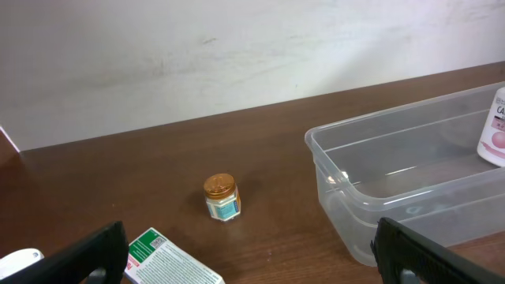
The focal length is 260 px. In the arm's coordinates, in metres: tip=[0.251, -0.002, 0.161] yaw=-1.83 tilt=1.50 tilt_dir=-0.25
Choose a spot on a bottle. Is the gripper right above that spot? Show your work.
Bottle: pixel (491, 142)
Where the gripper would land: below the picture
Offset right in the picture ≈ 0.286 m
Offset up in the picture ≈ 0.213 m
Picture right, in the arm's axes = (cos(yaw), sin(yaw)) = (cos(-1.83), sin(-1.83)) = (-0.256, -0.967)
Picture up, in the arm's axes = (-sin(yaw), cos(yaw)) = (0.967, -0.256)
Move = offset right * picture right + offset up * picture up = 0.286 * (-0.256, -0.967) + 0.213 * (0.967, -0.256) = (0.133, -0.331) m
New position = tip + move = (0.251, -0.002) + (0.133, -0.331) = (0.384, -0.333) m
Length of the move = sqrt(0.133^2 + (-0.331)^2) = 0.357 m
Lined up (within 0.02 m)? 0.357 >= 0.02, so no
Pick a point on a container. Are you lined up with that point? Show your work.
Container: pixel (219, 185)
Where the gripper would land: below the picture
Offset right in the picture ≈ -0.060 m
Offset up in the picture ≈ 0.180 m
Picture right, in the arm's axes = (cos(yaw), sin(yaw)) = (cos(-1.83), sin(-1.83)) = (-0.256, -0.967)
Picture up, in the arm's axes = (-sin(yaw), cos(yaw)) = (0.967, -0.256)
Move = offset right * picture right + offset up * picture up = -0.060 * (-0.256, -0.967) + 0.180 * (0.967, -0.256) = (0.189, 0.012) m
New position = tip + move = (0.251, -0.002) + (0.189, 0.012) = (0.440, 0.010) m
Length of the move = sqrt(0.189^2 + 0.012^2) = 0.189 m
Lined up (within 0.02 m)? 0.189 >= 0.02, so no
